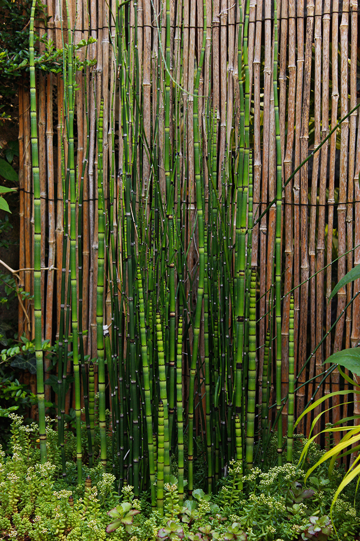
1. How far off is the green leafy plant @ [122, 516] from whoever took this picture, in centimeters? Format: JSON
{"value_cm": 85.9}
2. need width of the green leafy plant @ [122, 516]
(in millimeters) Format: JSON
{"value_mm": 60}
